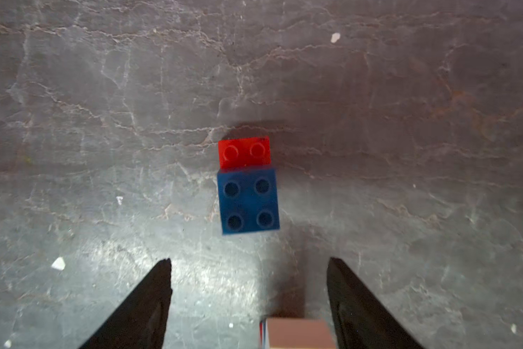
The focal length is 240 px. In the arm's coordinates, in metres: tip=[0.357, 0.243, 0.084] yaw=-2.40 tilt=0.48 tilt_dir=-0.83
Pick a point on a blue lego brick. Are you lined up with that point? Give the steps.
Blue lego brick: at (247, 186)
Spot straight below the gripper: (248, 219)
Offset right in the image ≈ 0.000 m
Offset up in the image ≈ 0.028 m
Image right, in the arm's axes = (cos(yaw), sin(yaw)) = (cos(-2.40), sin(-2.40)) = (-0.737, -0.675)
Image up, in the arm's axes = (-sin(yaw), cos(yaw)) = (0.675, -0.737)
Move = offset right * image right + offset up * image up = 0.000 * (-0.737, -0.675) + 0.028 * (0.675, -0.737) = (0.019, -0.021) m
New position = tip + move = (0.357, 0.243) + (0.019, -0.021) = (0.376, 0.222) m
Length of the move = sqrt(0.019^2 + (-0.021)^2) = 0.028 m
Lined up (within 0.02 m)? 0.028 >= 0.02, so no
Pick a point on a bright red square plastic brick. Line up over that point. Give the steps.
Bright red square plastic brick: at (242, 152)
Spot straight below the gripper: (248, 219)
Offset right in the image ≈ -0.003 m
Offset up in the image ≈ 0.045 m
Image right, in the arm's axes = (cos(yaw), sin(yaw)) = (cos(-2.40), sin(-2.40)) = (-0.737, -0.675)
Image up, in the arm's axes = (-sin(yaw), cos(yaw)) = (0.675, -0.737)
Move = offset right * image right + offset up * image up = -0.003 * (-0.737, -0.675) + 0.045 * (0.675, -0.737) = (0.033, -0.031) m
New position = tip + move = (0.357, 0.243) + (0.033, -0.031) = (0.390, 0.212) m
Length of the move = sqrt(0.033^2 + (-0.031)^2) = 0.045 m
Lined up before moving (within 0.02 m)? 0.045 >= 0.02, so no
